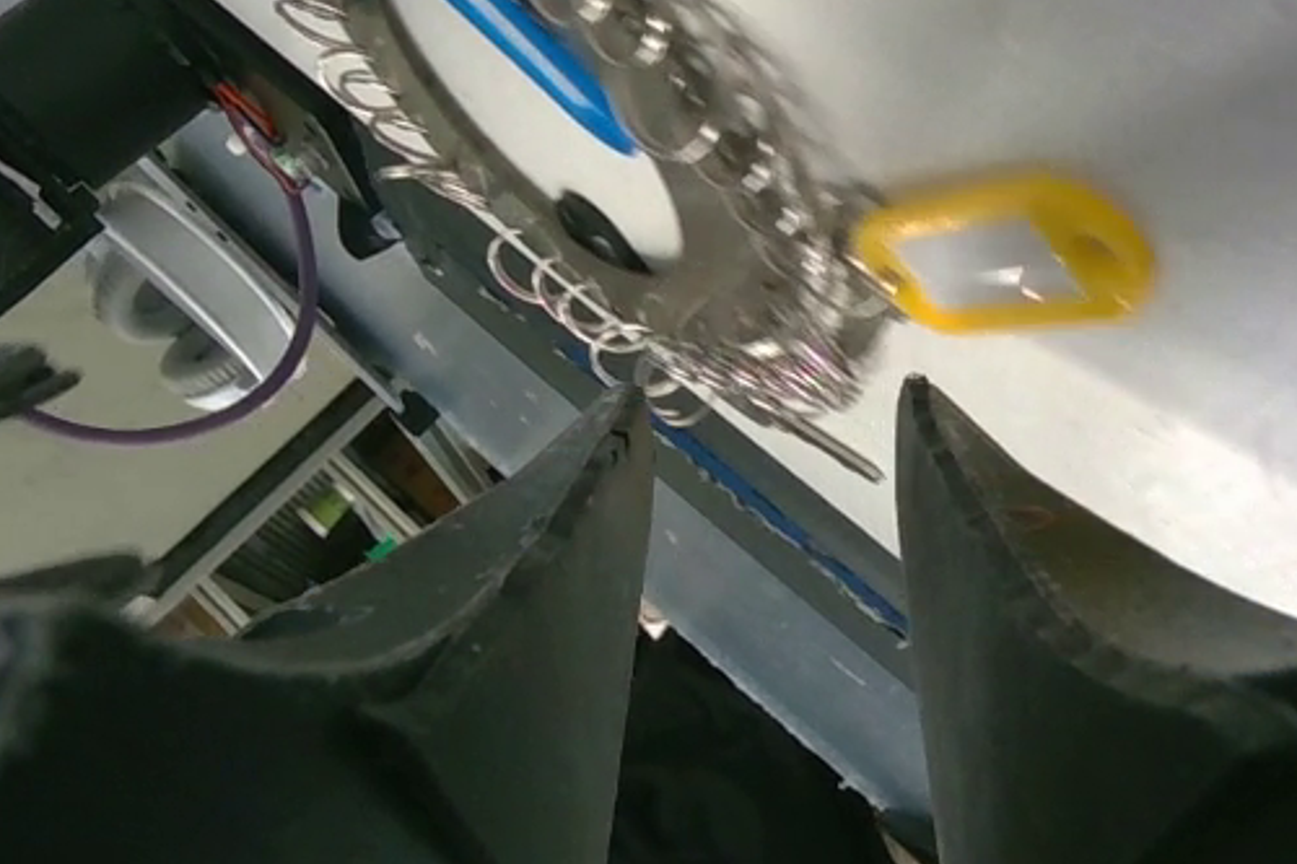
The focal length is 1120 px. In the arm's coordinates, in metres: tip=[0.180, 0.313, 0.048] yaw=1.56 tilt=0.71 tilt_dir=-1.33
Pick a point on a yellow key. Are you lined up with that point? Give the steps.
Yellow key: pixel (1012, 250)
Spot straight below the gripper: (902, 262)
Gap right in the image ≈ 0.014 m
Gap up in the image ≈ 0.016 m
Image right, in the arm's axes = (cos(yaw), sin(yaw)) = (cos(1.56), sin(1.56)) = (0.011, 1.000)
Image up, in the arm's axes = (-sin(yaw), cos(yaw)) = (-1.000, 0.011)
Move = gap right × image right + gap up × image up = 0.014 × (0.011, 1.000) + 0.016 × (-1.000, 0.011) = (-0.016, 0.014) m
New position = tip + move = (0.180, 0.313) + (-0.016, 0.014) = (0.164, 0.327) m
Length of the move = √((-0.016)² + 0.014²) = 0.021 m
Lined up (within 0.02 m)? 0.021 ≥ 0.02, so no
